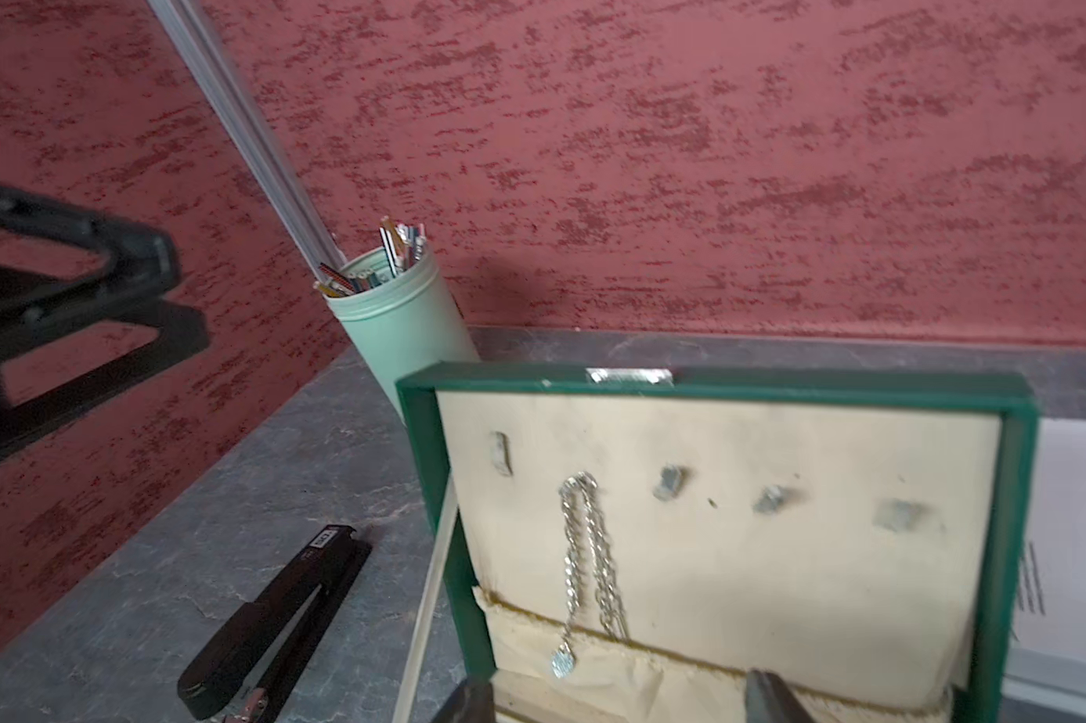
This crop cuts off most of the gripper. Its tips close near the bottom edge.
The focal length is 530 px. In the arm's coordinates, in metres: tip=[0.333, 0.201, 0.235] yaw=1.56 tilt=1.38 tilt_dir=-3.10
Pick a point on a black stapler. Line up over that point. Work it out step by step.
Black stapler: pixel (320, 574)
Going straight down, the gripper lands: below the picture
Error right in the picture ≈ -0.287 m
Error up in the picture ≈ 0.205 m
Picture right, in the arm's axes = (cos(yaw), sin(yaw)) = (cos(1.56), sin(1.56)) = (0.011, 1.000)
Picture up, in the arm's axes = (-sin(yaw), cos(yaw)) = (-1.000, 0.011)
Move = error right * picture right + error up * picture up = -0.287 * (0.011, 1.000) + 0.205 * (-1.000, 0.011) = (-0.208, -0.285) m
Goal = tip + move = (0.333, 0.201) + (-0.208, -0.285) = (0.125, -0.084) m
Length of the move = sqrt((-0.208)^2 + (-0.285)^2) = 0.353 m
Lined up before moving (within 0.02 m)? 0.353 >= 0.02, so no
